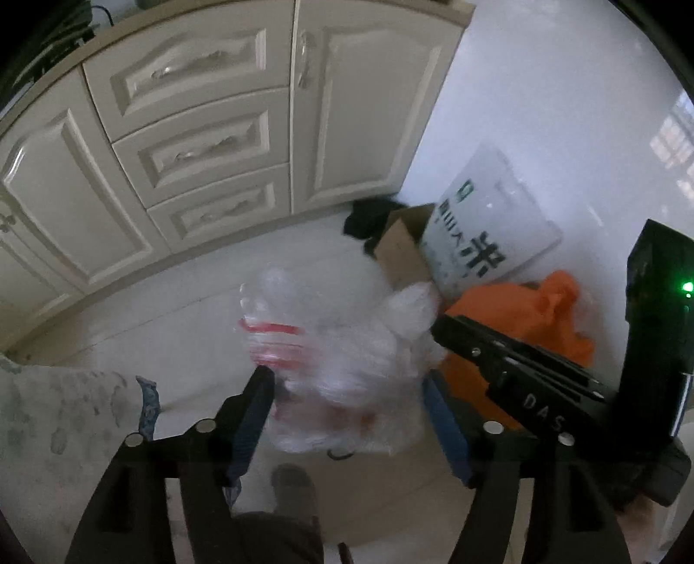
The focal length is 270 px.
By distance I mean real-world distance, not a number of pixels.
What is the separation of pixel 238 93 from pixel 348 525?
1.114 meters

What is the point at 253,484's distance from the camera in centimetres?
60.3

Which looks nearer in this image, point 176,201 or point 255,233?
point 176,201

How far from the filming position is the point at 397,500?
633mm

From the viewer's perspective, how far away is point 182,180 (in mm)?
596

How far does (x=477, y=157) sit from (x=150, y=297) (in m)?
1.061

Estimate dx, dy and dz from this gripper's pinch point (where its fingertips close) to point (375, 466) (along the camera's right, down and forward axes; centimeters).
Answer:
(7.3, 39.8, 53.7)

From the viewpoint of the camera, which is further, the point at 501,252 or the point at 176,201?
the point at 176,201

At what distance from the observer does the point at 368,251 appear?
0.949 metres

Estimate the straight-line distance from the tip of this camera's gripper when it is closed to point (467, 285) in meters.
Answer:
0.602

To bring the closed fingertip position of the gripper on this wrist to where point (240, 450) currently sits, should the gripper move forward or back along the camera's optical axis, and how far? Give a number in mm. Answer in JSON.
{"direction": "back", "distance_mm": 57}

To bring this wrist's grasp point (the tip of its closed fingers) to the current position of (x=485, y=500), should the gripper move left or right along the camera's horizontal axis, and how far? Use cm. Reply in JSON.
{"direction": "right", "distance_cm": 3.4}

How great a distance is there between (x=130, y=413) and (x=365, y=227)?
1.035m

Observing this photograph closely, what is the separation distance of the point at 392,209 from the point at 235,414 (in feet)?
3.187

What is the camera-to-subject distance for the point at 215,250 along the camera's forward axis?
882 millimetres

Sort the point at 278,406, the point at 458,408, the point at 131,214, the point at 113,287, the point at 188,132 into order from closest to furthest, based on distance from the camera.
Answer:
the point at 458,408 → the point at 278,406 → the point at 188,132 → the point at 131,214 → the point at 113,287

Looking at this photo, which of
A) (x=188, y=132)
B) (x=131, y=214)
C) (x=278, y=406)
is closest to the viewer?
(x=278, y=406)

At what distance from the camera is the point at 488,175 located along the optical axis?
49.3cm

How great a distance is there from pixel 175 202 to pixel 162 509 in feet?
2.728

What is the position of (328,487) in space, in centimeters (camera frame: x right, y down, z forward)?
(-5.5, 48.2, 63.0)

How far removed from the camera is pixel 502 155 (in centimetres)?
52.3

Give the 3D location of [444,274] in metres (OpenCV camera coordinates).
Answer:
(0.257, -0.090, 0.709)

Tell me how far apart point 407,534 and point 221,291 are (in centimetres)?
94.6

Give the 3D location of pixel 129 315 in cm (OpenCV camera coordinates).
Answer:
(-77.0, 2.5, 75.0)

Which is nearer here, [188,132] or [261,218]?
[188,132]

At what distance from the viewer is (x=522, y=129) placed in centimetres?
43.2

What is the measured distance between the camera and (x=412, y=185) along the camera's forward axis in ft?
3.084
